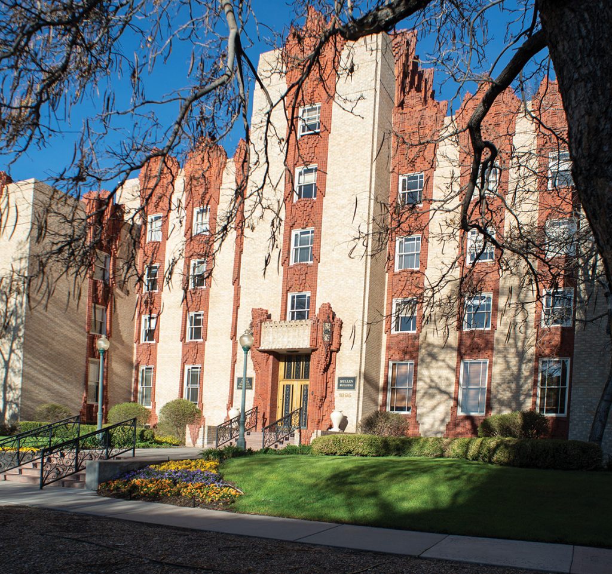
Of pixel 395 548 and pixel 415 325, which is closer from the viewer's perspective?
pixel 395 548

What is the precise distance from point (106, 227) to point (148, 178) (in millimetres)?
694

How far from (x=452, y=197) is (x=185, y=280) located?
15.9 ft

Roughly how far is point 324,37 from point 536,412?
2218 centimetres

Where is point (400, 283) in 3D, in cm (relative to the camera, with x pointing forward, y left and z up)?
(3164, -436, 17)

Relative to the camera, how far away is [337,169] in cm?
3253

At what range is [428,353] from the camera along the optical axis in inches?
1192

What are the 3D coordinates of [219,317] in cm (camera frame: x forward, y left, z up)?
(3541, 447, -158)

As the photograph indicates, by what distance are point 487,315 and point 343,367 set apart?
262 inches

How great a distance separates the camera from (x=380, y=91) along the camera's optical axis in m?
32.2

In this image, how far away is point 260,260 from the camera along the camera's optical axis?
3378 cm

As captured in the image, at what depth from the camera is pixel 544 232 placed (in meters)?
15.7

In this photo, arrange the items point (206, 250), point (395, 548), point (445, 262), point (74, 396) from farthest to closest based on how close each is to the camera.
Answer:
point (74, 396) > point (445, 262) > point (395, 548) > point (206, 250)

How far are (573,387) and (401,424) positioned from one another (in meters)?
7.00

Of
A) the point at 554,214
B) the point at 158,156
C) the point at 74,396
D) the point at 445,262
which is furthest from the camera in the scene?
the point at 74,396

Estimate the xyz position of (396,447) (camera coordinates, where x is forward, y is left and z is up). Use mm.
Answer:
(24000, -3179, -5623)

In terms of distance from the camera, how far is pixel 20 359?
32562 millimetres

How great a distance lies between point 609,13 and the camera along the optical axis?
15.6 ft

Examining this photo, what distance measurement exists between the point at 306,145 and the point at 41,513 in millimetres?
23583

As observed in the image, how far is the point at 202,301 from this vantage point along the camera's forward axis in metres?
36.3

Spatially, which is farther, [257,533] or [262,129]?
[262,129]

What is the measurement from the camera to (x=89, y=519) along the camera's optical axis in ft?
42.7
